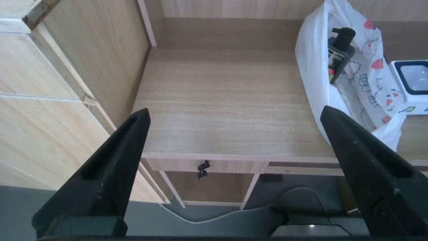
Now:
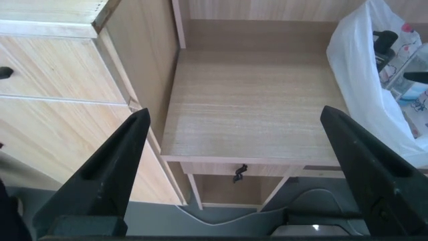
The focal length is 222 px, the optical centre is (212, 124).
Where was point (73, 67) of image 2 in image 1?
[18, 63]
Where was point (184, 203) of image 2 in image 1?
[167, 201]
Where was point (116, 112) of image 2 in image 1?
[72, 108]
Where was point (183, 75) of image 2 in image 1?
[151, 73]
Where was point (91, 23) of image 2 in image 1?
[22, 18]
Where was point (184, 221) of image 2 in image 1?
[167, 219]
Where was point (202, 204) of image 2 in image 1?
[184, 202]
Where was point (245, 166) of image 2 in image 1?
[206, 162]
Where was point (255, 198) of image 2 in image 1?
[237, 196]
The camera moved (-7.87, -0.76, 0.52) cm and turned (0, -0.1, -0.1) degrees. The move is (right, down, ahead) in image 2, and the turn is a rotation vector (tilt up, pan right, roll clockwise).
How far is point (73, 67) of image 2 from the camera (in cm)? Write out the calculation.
Match in image 1: (18, 63)
Lens distortion: small
Without the rotation = (18, 63) rotated by (0, 0.1, 0.1) degrees = (19, 63)
Shift in x = 19 − 73 = -54 px
Pixels from centre = 19 − 212 = -193 px
Depth = (focal length × move right − pixels from centre × move ahead) ÷ shift = (222 × (-7.87) − (-193) × 0.52) ÷ (-54) = (-1747.14 − (-100.36)) ÷ (-54) = -1646.78 ÷ (-54) = 30.5 cm
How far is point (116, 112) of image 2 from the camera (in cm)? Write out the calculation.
Match in image 1: (72, 108)
Lens distortion: small
Without the rotation = (72, 108) rotated by (0, 0.1, 0.1) degrees = (73, 108)
Shift in x = 73 − 116 = -43 px
Pixels from centre = 73 − 212 = -139 px
Depth = (focal length × move right − pixels from centre × move ahead) ÷ shift = (222 × (-7.87) − (-139) × 0.52) ÷ (-43) = (-1747.14 − (-72.28)) ÷ (-43) = -1674.86 ÷ (-43) = 39.0 cm
